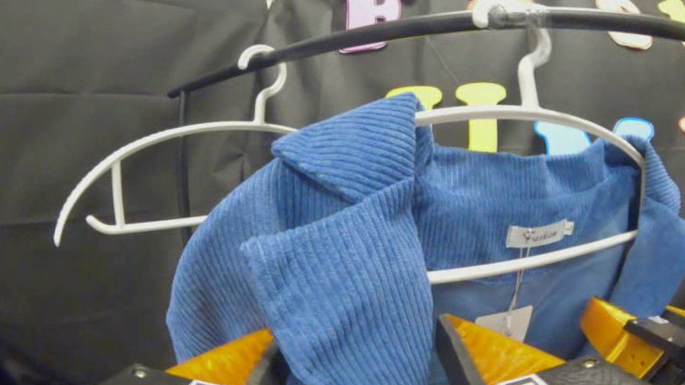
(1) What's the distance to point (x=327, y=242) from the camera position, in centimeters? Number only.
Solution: 10.1
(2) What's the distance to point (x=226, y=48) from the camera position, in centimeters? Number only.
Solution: 91.6
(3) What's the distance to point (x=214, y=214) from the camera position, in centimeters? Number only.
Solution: 13.4
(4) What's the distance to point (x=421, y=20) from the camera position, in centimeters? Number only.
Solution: 18.3
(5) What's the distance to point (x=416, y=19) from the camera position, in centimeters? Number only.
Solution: 18.5
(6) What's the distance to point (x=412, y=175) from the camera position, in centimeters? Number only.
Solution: 12.7
